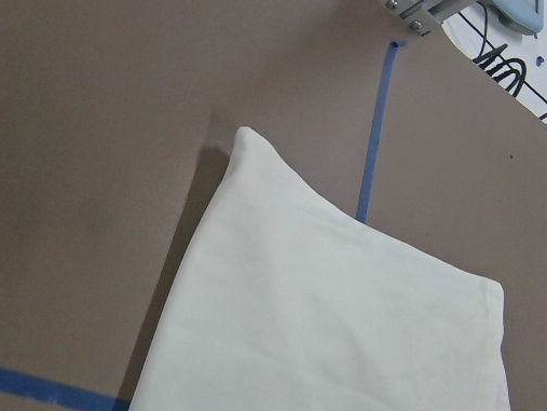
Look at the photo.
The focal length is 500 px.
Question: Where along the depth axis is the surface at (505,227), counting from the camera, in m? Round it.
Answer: 0.49 m.

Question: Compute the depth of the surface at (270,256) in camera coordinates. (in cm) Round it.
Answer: 32 cm.

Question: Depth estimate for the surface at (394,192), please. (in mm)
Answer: 409 mm.

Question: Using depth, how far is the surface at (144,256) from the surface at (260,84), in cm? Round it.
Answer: 15 cm.

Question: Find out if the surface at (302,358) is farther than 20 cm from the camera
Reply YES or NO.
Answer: YES.

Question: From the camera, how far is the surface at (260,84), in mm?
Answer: 352 mm.

